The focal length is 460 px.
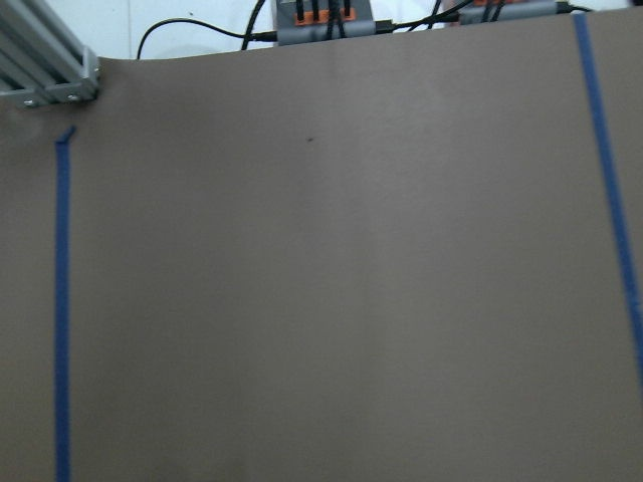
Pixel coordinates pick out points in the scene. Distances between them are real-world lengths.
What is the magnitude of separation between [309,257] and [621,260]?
221mm

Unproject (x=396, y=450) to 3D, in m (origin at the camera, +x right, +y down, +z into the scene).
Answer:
(0.049, 0.139, 0.307)

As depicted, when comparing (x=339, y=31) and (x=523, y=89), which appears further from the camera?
(x=339, y=31)

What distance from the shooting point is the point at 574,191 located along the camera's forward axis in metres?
0.338

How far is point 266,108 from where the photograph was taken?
13.92 inches

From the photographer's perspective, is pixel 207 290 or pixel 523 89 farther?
pixel 523 89

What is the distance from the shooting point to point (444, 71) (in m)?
0.357

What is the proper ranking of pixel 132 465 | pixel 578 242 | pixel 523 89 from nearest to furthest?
pixel 132 465
pixel 578 242
pixel 523 89

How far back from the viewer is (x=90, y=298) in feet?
1.078

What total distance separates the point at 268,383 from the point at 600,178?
28.0 centimetres

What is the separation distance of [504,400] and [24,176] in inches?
14.95

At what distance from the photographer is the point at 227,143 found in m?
0.349

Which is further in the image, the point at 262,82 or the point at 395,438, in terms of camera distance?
the point at 262,82

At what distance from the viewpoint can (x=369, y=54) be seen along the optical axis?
0.361m

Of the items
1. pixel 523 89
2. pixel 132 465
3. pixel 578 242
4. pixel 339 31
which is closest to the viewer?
pixel 132 465

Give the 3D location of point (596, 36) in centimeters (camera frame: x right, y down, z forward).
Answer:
(21.3, -15.8, 36.1)

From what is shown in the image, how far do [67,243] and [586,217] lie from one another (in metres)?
0.375

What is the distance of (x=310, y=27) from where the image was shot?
17.13 inches

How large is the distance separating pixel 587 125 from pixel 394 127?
144mm

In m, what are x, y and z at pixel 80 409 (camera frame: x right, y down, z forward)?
(-0.164, 0.115, 0.314)

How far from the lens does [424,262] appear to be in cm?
33.0

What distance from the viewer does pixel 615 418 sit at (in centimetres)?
30.9

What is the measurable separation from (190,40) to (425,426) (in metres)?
0.417
